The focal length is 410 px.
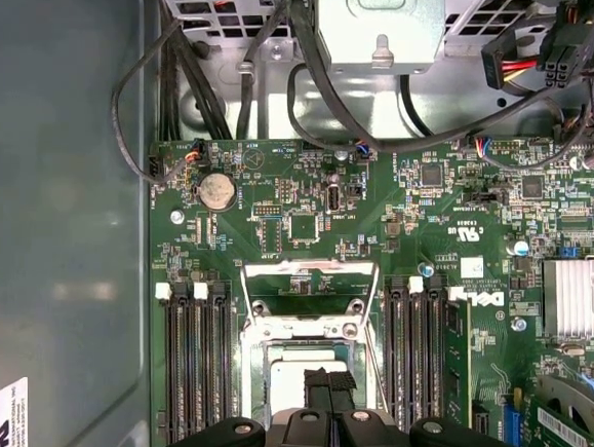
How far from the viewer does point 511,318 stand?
230 millimetres

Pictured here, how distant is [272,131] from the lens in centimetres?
24.9

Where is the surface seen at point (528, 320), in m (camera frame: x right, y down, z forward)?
(0.133, 0.055, 0.230)

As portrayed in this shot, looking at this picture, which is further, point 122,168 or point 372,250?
point 372,250

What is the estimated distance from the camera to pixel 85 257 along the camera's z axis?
17.0cm

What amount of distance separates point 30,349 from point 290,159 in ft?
0.504

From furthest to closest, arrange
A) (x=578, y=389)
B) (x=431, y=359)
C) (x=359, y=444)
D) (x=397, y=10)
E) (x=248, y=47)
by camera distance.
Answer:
(x=248, y=47), (x=431, y=359), (x=578, y=389), (x=397, y=10), (x=359, y=444)

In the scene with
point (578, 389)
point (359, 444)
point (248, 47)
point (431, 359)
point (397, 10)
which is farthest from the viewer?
point (248, 47)

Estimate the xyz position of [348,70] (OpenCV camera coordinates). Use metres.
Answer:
(0.020, -0.060, 0.160)

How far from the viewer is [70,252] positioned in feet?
0.520

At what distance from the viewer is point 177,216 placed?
0.232 m

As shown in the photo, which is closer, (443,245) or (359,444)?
(359,444)

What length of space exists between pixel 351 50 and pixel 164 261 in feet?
0.502

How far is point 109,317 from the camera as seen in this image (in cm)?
19.0

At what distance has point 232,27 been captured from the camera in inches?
9.07

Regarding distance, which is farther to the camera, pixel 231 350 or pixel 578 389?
pixel 231 350

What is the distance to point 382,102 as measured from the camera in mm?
248

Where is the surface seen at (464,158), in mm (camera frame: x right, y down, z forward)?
(96, -37, 233)

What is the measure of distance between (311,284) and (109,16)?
0.557ft

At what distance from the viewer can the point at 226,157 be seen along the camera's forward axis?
0.770 ft

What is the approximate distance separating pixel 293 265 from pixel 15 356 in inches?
5.28

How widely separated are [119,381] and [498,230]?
0.218 metres

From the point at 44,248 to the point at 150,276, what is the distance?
94 mm
